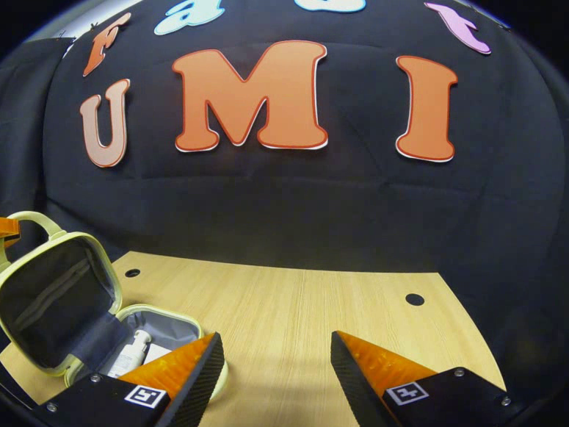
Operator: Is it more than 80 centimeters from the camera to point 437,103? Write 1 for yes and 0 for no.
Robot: 0
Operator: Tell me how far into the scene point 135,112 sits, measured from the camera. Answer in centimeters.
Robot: 51.0 centimeters
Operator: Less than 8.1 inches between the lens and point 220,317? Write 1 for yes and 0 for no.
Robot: 0
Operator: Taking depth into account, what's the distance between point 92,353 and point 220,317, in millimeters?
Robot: 315 millimeters
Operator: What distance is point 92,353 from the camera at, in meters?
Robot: 0.246 meters
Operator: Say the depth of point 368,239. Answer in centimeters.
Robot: 59.3 centimeters
